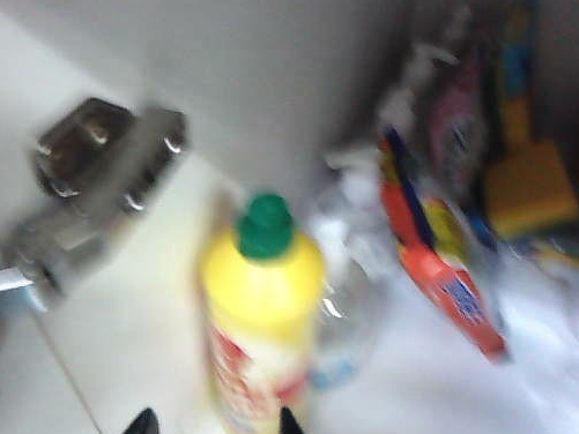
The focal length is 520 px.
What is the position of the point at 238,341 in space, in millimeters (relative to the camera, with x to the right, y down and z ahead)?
(-25, 61, 256)

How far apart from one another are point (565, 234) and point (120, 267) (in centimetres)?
40.6

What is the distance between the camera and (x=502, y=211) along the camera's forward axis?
1.576ft

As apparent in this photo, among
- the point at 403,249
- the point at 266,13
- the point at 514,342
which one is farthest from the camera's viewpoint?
the point at 514,342

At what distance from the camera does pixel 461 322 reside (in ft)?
1.28

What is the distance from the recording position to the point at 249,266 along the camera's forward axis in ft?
0.77

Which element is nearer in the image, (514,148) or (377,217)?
(377,217)

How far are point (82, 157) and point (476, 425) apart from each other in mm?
360

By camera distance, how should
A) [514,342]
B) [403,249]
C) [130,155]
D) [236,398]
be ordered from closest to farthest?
[130,155], [236,398], [403,249], [514,342]

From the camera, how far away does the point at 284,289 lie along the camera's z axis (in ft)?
0.78

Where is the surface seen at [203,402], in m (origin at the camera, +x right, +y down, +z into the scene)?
(-0.057, 0.123, 0.347)

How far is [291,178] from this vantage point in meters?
0.36

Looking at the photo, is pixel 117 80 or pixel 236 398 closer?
pixel 117 80

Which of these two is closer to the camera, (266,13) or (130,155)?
(130,155)

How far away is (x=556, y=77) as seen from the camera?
23.11 inches

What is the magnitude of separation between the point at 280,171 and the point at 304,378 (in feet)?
0.42

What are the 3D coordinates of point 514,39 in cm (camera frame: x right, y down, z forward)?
(19.8, -15.6, 47.5)

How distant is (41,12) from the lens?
12.5cm

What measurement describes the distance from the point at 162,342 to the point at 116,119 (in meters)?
0.13

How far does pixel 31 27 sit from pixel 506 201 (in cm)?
44.6

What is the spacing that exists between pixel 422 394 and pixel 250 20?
1.013ft

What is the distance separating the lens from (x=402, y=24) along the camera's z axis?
565 mm

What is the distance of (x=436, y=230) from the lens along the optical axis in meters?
0.36
